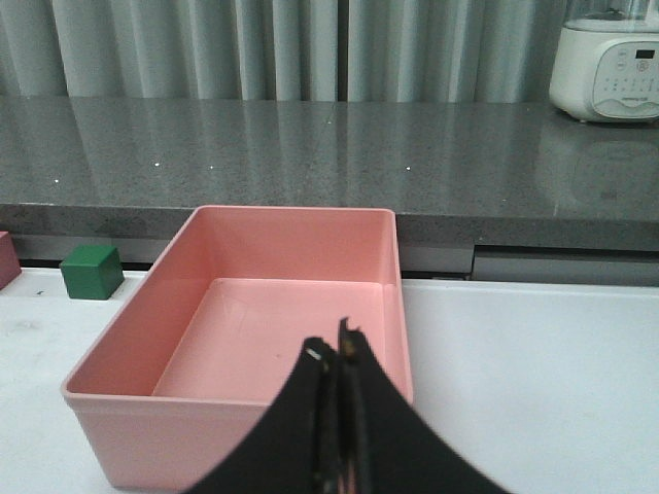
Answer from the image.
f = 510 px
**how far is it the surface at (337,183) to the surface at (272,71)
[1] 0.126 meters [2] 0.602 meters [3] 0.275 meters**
2

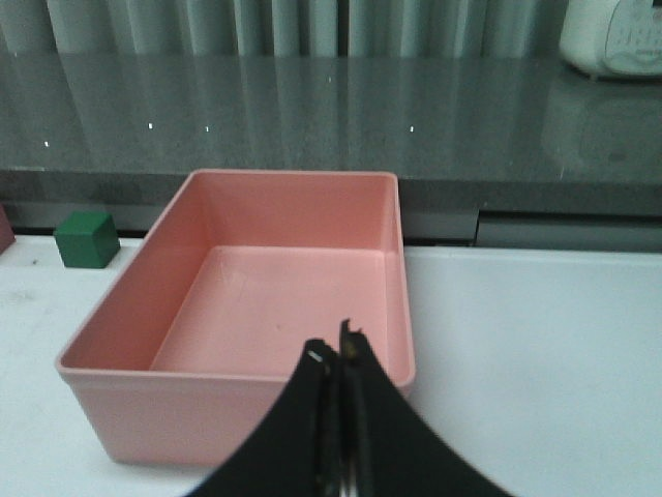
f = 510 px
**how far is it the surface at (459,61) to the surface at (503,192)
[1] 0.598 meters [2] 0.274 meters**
1

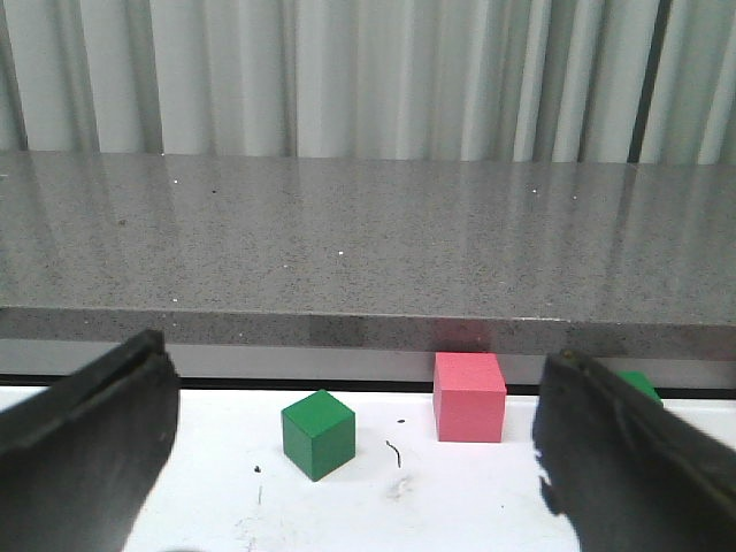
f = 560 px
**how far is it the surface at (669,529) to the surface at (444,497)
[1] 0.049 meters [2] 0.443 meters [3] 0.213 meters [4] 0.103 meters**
2

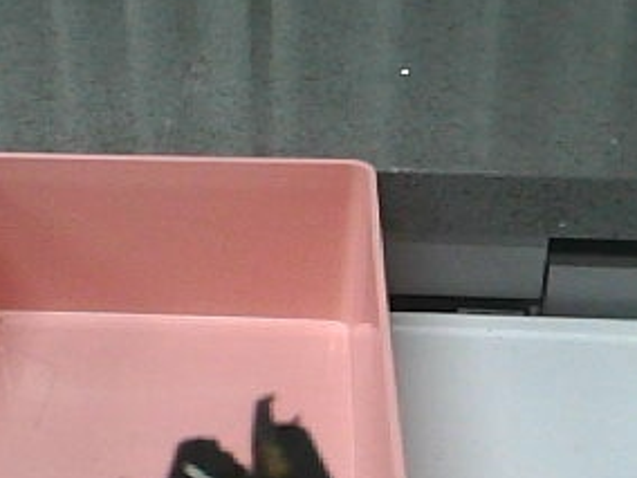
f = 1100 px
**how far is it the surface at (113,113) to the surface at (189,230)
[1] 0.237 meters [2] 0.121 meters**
2

